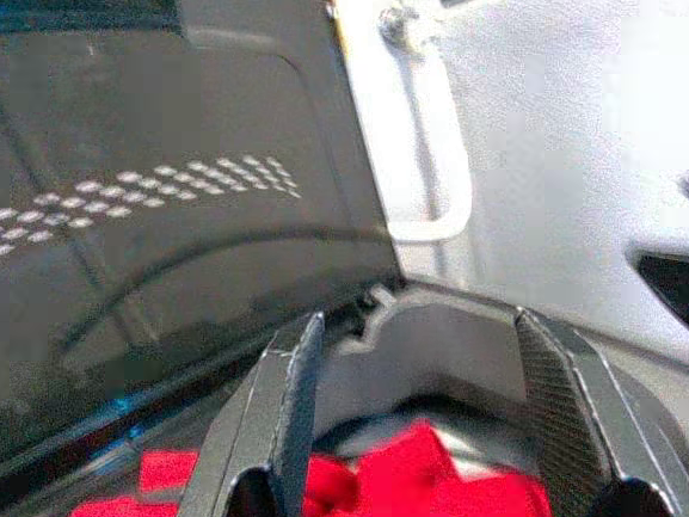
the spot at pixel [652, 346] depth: 33cm
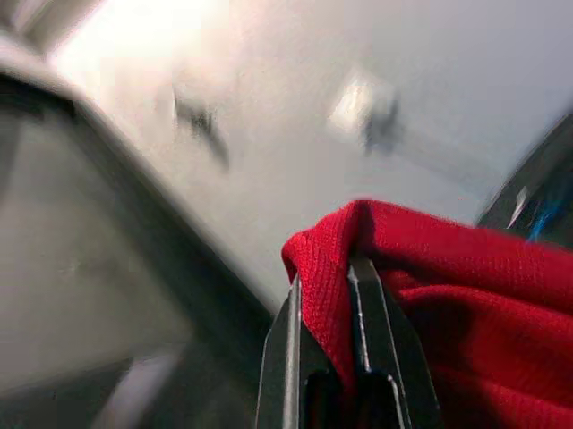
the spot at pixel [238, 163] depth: 59cm
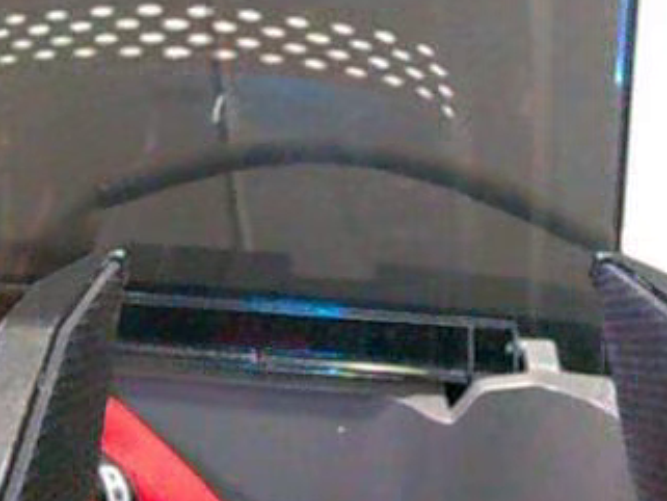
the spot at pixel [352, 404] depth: 40cm
